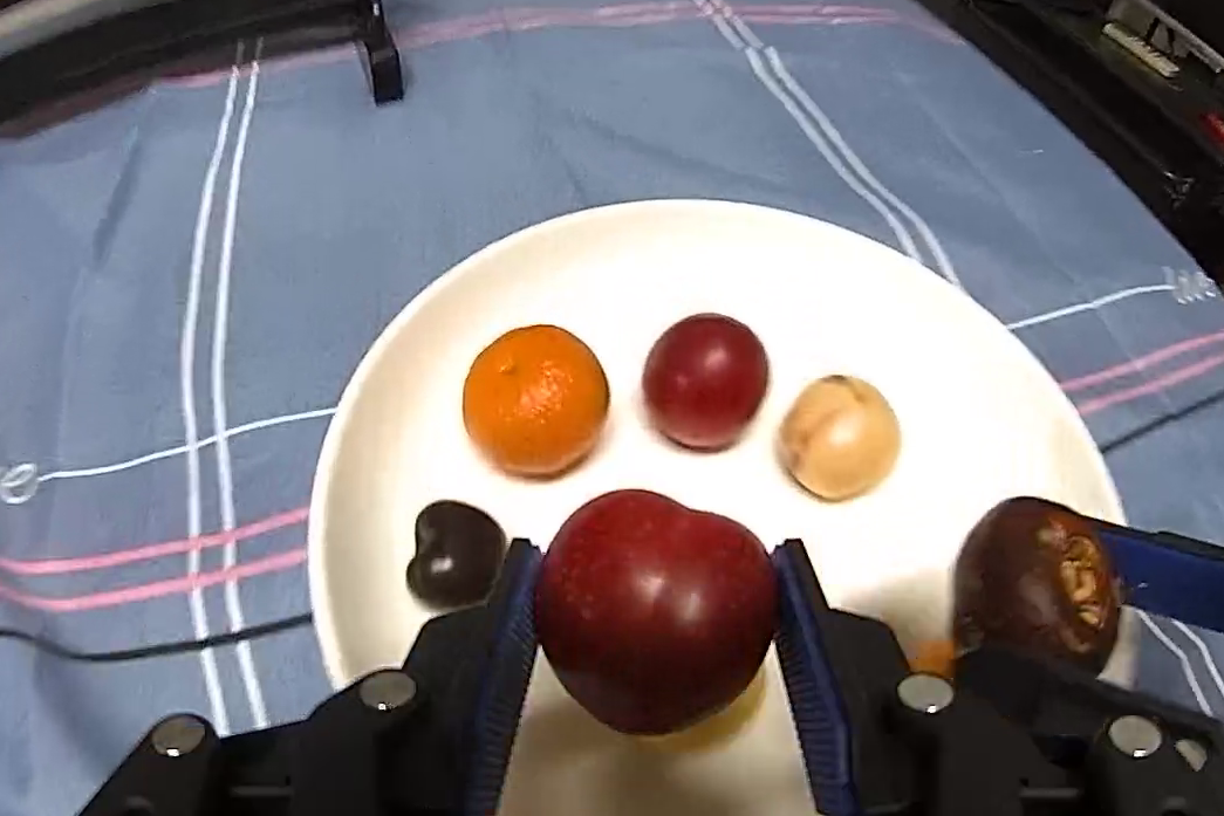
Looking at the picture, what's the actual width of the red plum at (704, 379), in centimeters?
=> Somewhere near 3.8 centimeters.
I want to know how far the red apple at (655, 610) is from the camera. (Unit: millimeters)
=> 98 millimeters, roughly.
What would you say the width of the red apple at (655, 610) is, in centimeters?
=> roughly 3.7 centimeters
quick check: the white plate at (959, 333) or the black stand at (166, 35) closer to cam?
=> Should be the white plate.
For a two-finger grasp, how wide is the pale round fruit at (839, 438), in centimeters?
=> 4.0 centimeters wide.
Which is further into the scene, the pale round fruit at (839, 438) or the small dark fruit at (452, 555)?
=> Looks like the pale round fruit.
